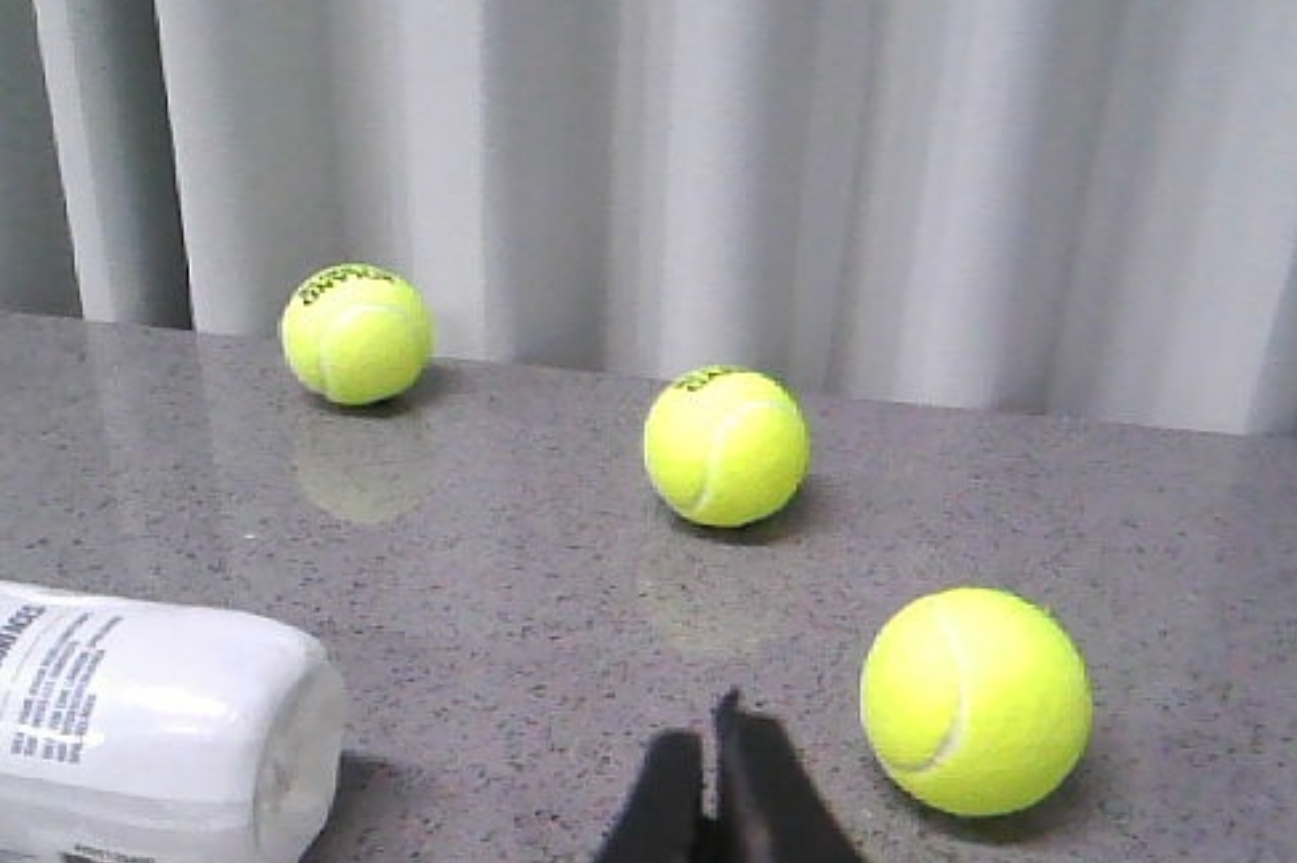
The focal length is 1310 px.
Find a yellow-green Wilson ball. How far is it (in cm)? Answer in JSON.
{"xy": [978, 704], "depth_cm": 36.5}
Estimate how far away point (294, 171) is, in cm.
68.9
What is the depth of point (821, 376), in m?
0.717
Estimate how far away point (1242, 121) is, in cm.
61.6
